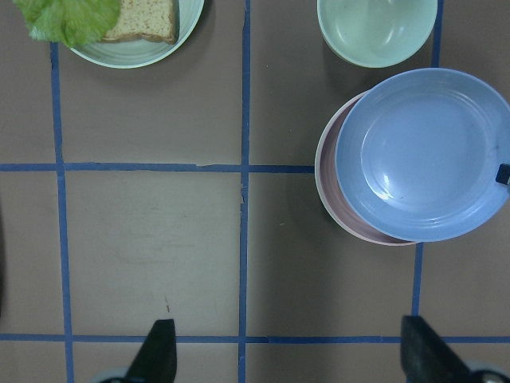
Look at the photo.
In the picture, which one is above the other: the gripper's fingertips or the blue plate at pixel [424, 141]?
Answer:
The blue plate at pixel [424, 141].
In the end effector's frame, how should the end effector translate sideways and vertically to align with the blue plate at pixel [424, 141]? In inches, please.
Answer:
Right 7.2 in, up 3.4 in.
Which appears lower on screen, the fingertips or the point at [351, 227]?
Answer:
The fingertips.
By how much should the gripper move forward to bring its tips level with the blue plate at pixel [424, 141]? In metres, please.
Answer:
Roughly 0.290 m.
